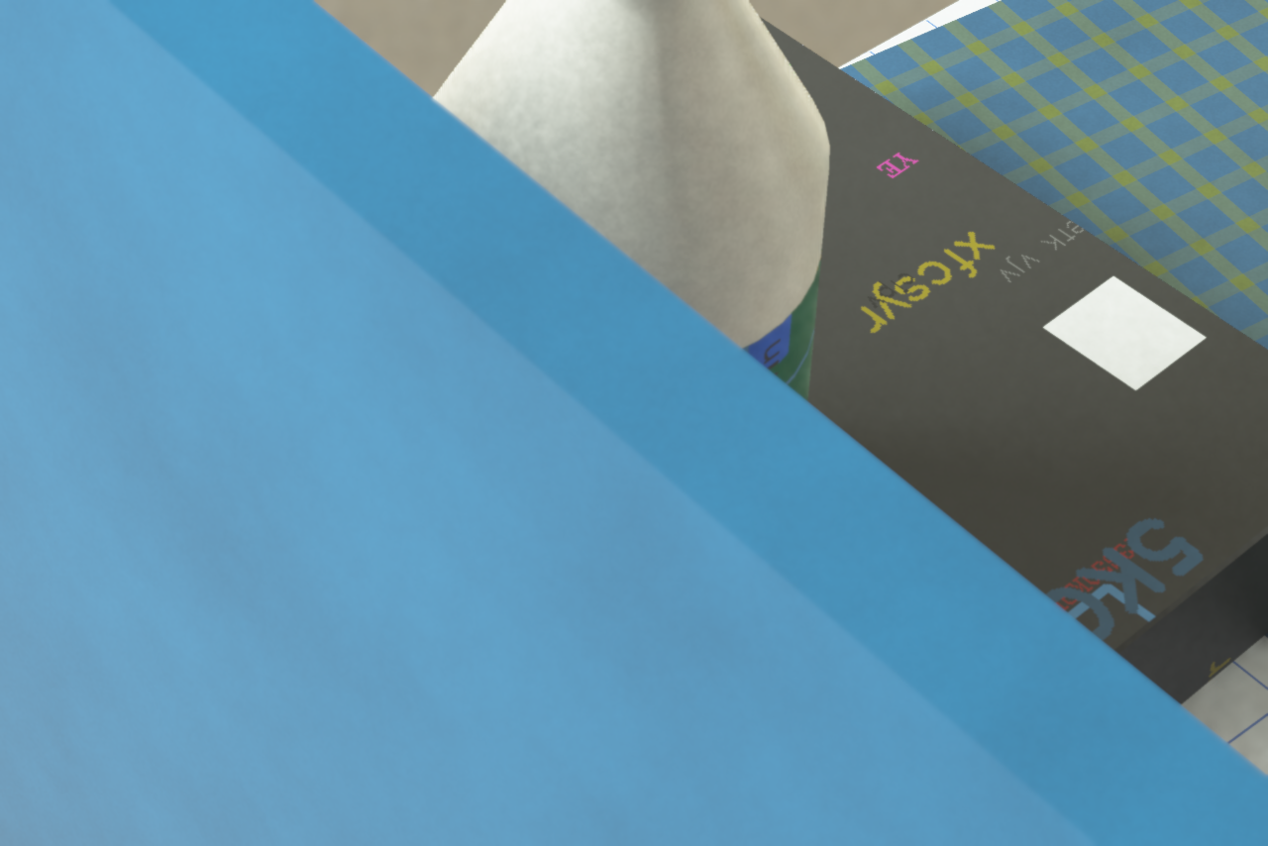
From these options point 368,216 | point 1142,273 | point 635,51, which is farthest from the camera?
point 1142,273

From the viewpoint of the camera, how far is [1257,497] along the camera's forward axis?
26.60 inches

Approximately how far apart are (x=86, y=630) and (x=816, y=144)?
142 mm

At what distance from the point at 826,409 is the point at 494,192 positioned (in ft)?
0.885

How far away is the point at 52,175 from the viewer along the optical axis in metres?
0.487

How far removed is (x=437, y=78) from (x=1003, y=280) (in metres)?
0.572

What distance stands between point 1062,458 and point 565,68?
16.5 cm

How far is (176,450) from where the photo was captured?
498mm

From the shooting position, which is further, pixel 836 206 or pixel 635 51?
pixel 836 206

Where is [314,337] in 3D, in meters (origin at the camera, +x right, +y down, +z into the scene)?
(-0.040, -0.011, 0.447)

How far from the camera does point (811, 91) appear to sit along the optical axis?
0.754m

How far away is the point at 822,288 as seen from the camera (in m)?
0.712

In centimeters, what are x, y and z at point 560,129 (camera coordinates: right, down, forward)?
(-1.2, -4.6, 56.2)

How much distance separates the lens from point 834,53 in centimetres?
142.4

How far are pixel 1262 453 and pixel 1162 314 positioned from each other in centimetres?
4.1

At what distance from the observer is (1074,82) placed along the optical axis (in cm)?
81.6

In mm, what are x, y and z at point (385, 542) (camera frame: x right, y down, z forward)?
(-32, 15, 459)

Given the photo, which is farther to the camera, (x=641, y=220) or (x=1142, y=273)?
(x=1142, y=273)

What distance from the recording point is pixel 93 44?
45.7cm

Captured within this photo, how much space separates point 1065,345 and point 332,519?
0.267m

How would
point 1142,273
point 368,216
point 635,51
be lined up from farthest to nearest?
point 1142,273, point 635,51, point 368,216

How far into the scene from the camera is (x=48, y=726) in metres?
0.597
